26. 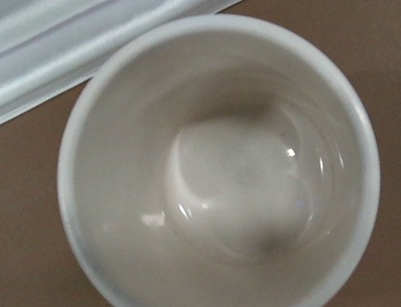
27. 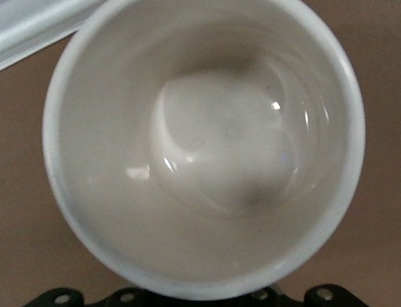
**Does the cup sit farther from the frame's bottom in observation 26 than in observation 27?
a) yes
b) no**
b

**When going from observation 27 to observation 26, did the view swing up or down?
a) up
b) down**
a

